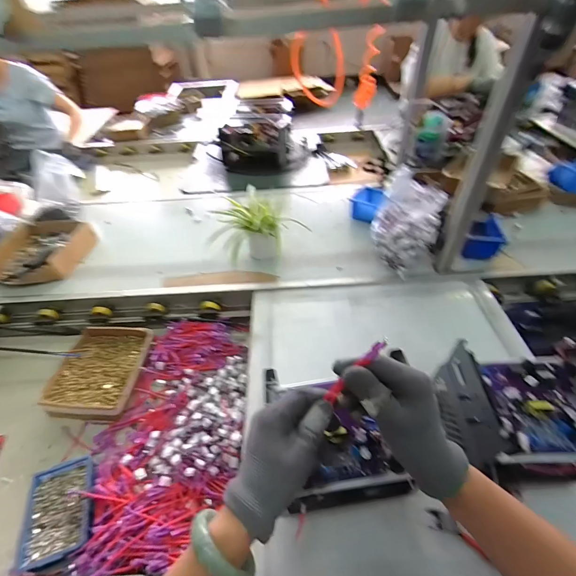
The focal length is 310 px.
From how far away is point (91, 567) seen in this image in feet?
1.608

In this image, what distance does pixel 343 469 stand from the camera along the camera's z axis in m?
0.399

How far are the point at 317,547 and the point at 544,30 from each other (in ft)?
2.789

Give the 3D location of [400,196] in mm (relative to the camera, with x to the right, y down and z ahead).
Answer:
(297, -240, 820)

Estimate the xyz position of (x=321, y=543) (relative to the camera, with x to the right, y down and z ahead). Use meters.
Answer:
(0.050, 0.389, 0.475)

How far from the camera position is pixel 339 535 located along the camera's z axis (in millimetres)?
477

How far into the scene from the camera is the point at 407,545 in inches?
17.98

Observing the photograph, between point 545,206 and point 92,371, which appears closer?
point 92,371

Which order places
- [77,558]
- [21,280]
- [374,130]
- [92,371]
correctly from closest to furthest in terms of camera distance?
1. [77,558]
2. [92,371]
3. [21,280]
4. [374,130]

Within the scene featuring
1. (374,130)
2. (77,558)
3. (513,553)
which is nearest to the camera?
(513,553)

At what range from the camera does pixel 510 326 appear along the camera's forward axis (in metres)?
0.708

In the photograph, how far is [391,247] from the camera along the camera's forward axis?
0.801 m

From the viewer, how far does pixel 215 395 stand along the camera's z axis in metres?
0.700

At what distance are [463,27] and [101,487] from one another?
1996 millimetres

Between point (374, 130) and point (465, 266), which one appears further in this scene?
point (374, 130)

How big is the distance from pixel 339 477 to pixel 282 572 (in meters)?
0.192

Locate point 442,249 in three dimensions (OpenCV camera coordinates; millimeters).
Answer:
(395, -98, 800)

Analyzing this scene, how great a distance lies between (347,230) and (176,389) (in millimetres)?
745

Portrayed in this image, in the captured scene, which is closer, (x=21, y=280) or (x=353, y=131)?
(x=21, y=280)

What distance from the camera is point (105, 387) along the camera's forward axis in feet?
2.333

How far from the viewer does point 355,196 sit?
3.501 feet

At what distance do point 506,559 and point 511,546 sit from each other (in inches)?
0.69

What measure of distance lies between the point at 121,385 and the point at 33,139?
1797 mm
